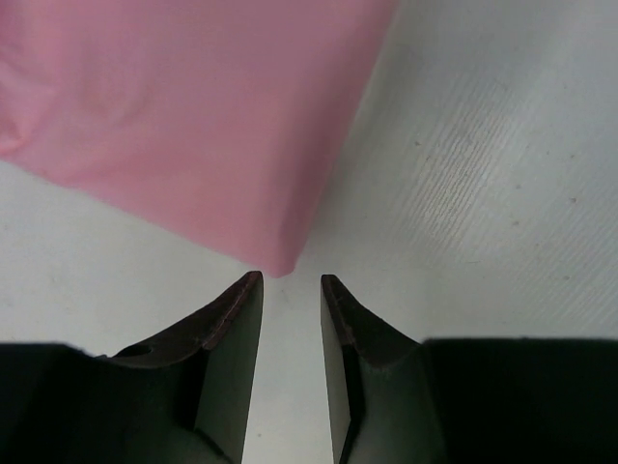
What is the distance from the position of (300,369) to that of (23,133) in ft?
0.65

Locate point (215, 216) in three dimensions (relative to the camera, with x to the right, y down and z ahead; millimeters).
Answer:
(-45, -11, 191)

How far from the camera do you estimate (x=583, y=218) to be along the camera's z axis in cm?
17.0

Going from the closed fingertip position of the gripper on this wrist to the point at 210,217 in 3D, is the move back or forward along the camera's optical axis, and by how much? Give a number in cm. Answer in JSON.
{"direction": "forward", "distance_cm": 4.3}

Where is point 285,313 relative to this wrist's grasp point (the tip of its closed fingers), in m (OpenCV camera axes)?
(-0.006, 0.026, 0.065)

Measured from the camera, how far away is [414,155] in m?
0.17

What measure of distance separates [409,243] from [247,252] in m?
0.08

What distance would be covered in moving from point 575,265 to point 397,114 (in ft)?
0.37

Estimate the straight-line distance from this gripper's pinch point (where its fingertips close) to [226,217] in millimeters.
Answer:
60

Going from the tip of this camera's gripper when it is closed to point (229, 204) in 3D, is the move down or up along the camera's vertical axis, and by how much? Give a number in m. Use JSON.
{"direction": "up", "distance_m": 0.034}

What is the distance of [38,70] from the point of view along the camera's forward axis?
0.18 metres

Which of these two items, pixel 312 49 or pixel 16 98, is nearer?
pixel 312 49

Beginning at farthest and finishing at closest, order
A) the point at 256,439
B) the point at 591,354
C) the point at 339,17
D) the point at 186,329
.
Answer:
the point at 256,439 → the point at 339,17 → the point at 186,329 → the point at 591,354

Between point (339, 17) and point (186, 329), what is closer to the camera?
point (186, 329)

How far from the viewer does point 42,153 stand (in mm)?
194

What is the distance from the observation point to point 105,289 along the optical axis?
8.97 inches

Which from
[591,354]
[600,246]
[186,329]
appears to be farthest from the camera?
[600,246]

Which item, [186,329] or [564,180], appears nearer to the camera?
[186,329]

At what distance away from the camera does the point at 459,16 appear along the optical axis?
0.483 feet

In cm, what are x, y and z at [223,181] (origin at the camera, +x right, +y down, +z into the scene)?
(-3.9, -2.7, 18.2)

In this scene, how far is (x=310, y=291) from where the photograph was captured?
0.677 ft

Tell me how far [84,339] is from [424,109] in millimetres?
247

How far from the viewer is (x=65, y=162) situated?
0.20 m

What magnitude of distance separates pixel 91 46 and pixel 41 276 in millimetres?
144

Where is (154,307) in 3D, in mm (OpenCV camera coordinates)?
(-91, 42, 227)

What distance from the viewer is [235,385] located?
11.0 centimetres

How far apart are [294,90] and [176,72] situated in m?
0.06
